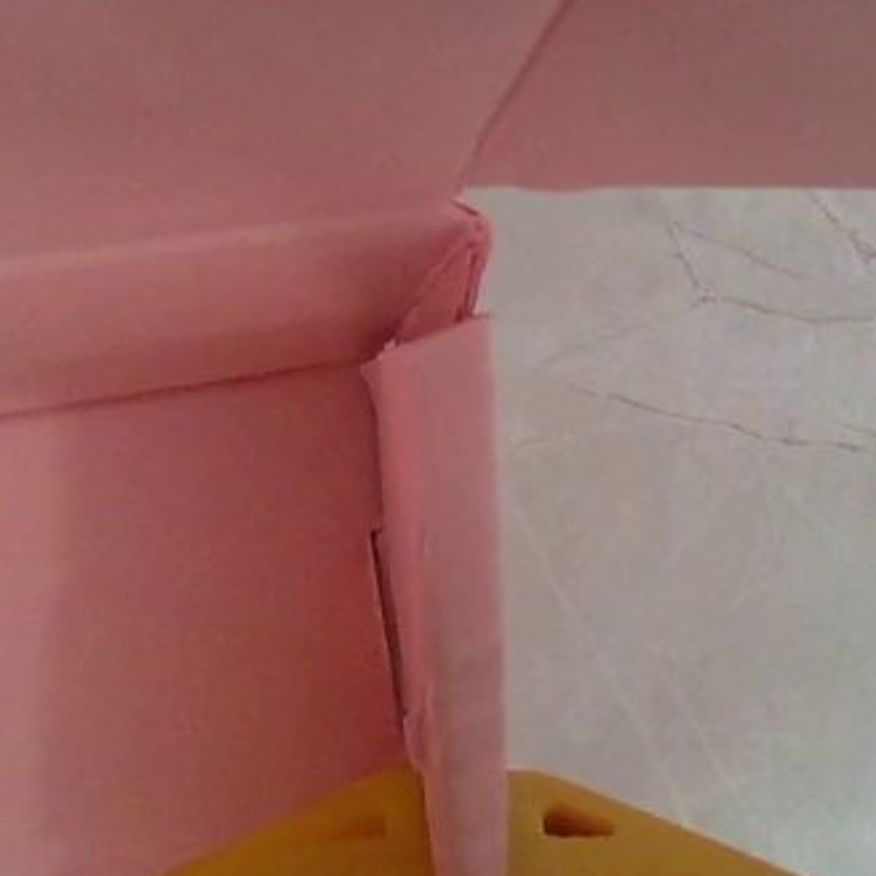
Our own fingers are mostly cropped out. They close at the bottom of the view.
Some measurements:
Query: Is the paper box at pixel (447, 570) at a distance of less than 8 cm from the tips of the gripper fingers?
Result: yes
